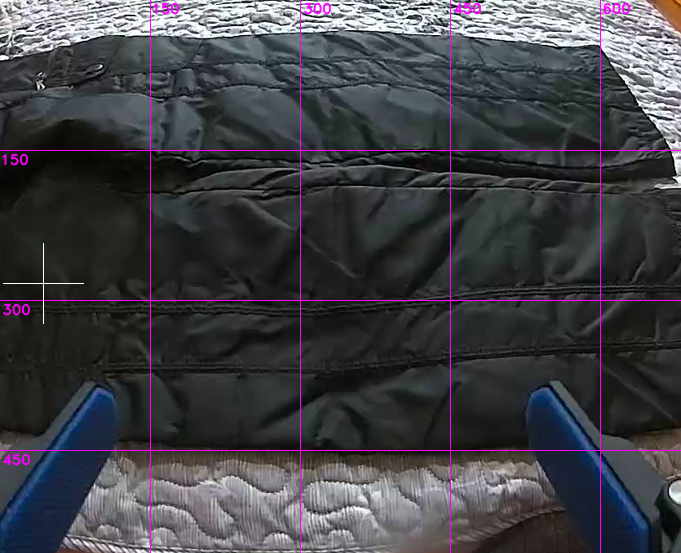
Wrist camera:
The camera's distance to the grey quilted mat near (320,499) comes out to thirteen inches.
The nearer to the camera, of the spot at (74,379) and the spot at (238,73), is the spot at (74,379).
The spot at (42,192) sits seventeen inches from the camera.
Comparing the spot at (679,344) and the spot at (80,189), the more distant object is the spot at (80,189).
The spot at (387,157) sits nineteen inches from the camera.
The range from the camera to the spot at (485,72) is twenty-two inches.
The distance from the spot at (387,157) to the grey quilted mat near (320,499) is twelve inches.
